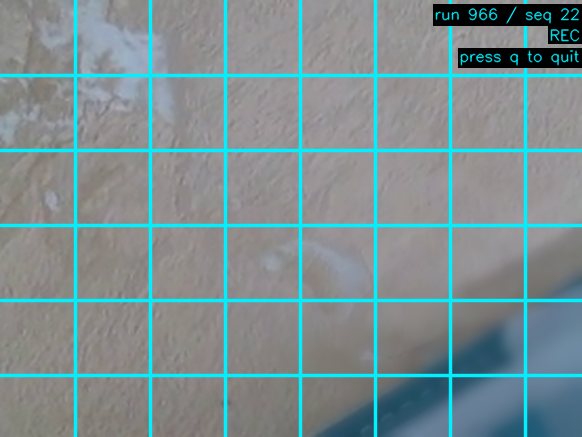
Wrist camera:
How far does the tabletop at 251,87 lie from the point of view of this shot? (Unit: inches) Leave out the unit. 4.7
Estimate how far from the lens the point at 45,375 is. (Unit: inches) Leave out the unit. 4.5
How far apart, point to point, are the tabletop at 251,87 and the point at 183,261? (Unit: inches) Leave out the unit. 1.1
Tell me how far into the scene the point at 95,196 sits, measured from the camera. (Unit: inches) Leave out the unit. 4.7
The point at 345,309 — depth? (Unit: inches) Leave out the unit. 4.4
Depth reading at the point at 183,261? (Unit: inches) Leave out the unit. 4.6
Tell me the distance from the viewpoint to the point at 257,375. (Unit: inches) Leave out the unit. 4.4
